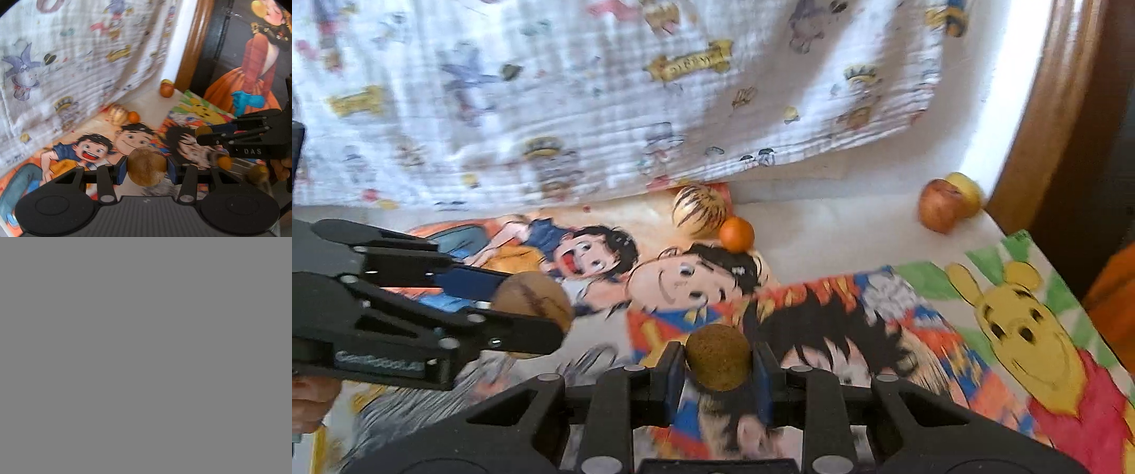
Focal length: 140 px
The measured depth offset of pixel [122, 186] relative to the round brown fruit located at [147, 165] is 57 millimeters.
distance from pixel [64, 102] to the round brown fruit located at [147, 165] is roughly 150 millimeters
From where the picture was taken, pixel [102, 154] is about 236 millimeters away.
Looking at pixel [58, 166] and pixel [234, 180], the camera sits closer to pixel [234, 180].
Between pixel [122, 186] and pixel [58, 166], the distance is 110 millimeters.
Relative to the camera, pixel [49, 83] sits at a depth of 132 millimeters.
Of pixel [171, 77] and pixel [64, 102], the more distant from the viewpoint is pixel [171, 77].
